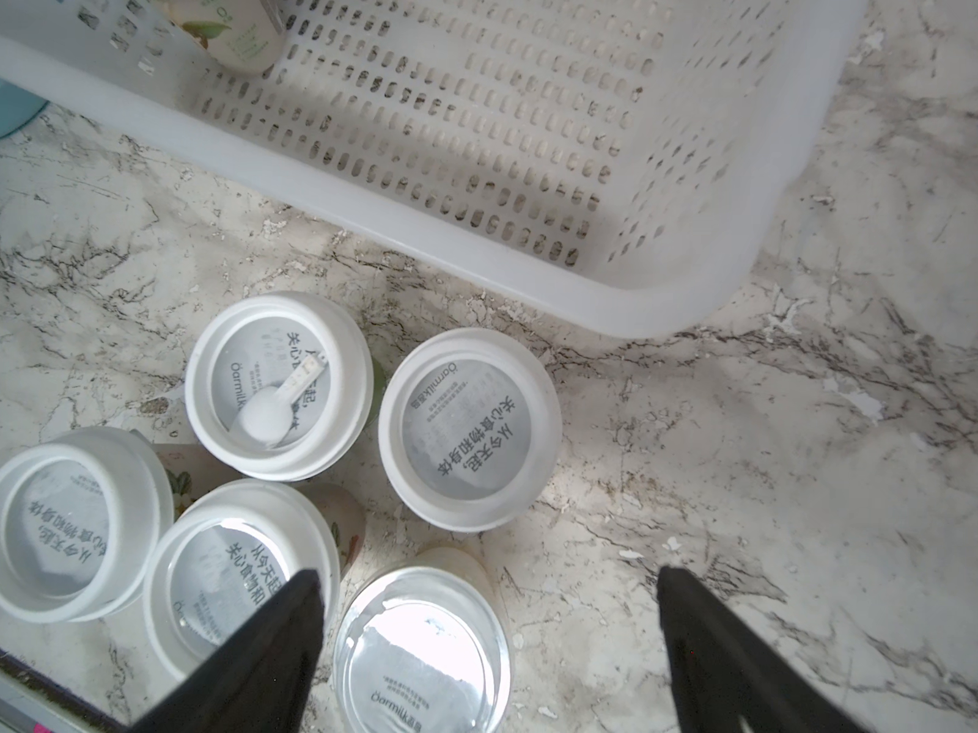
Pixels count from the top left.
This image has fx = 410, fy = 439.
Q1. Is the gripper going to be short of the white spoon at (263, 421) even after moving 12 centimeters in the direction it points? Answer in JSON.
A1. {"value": false}

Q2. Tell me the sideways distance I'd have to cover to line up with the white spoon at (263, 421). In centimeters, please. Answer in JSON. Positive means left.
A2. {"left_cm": 8.5}

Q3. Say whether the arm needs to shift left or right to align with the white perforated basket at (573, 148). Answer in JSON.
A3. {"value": "right"}

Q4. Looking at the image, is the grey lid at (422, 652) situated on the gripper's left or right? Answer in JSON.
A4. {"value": "left"}

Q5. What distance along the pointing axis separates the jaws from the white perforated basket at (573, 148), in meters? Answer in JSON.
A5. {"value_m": 0.195}

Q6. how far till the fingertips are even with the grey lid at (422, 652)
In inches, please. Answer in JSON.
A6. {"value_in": 1.3}

